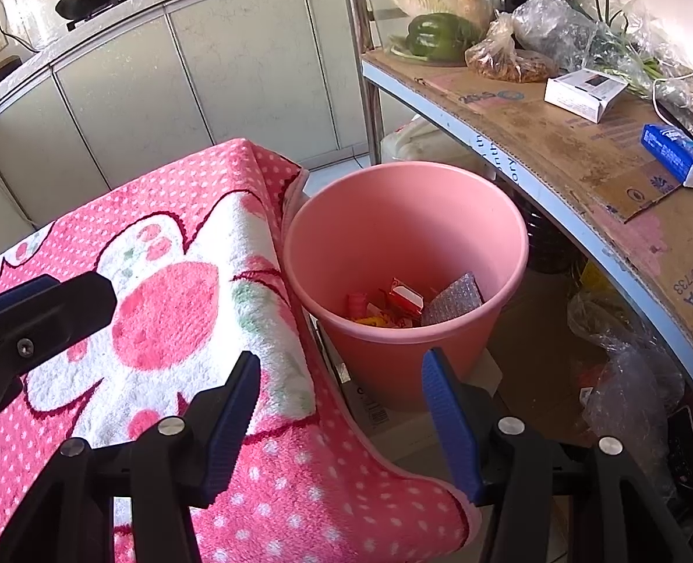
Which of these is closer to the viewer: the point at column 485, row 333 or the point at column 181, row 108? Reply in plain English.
Between the point at column 485, row 333 and the point at column 181, row 108, the one that comes first in depth is the point at column 485, row 333.

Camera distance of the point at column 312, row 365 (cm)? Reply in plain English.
From where the picture was taken, the point at column 312, row 365 is about 25 cm away.

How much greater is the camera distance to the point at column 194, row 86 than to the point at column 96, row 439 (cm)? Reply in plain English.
With the point at column 96, row 439 set to zero depth, the point at column 194, row 86 sits at 69 cm.

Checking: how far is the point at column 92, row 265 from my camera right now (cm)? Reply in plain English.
The z-distance from the camera to the point at column 92, row 265 is 32 cm.

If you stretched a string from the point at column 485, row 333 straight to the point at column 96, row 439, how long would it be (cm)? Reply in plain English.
The direct distance between the point at column 485, row 333 and the point at column 96, row 439 works out to 32 cm.

